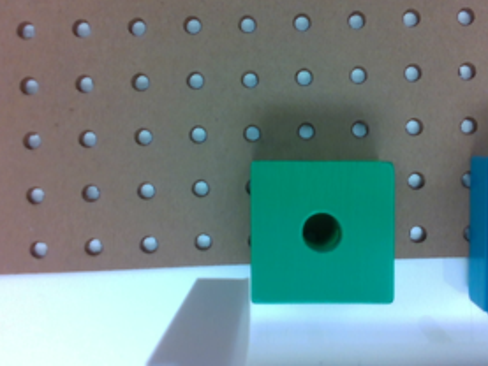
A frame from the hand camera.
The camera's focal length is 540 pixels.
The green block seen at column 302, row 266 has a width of 5.6 centimeters.
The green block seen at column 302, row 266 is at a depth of 21.7 centimeters.
